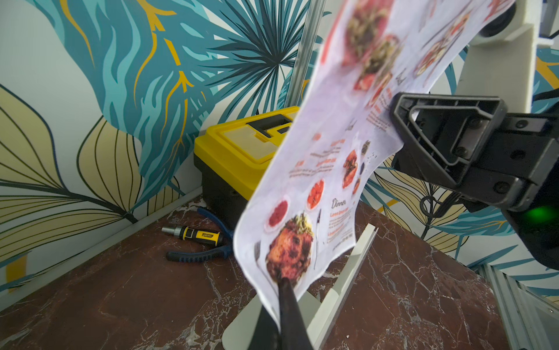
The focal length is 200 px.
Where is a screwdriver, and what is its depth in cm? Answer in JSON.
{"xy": [206, 237], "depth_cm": 37.7}
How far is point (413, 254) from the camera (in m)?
0.522
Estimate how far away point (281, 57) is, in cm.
56.8
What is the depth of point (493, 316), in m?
0.445
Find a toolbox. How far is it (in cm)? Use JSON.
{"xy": [235, 150], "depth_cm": 34.2}
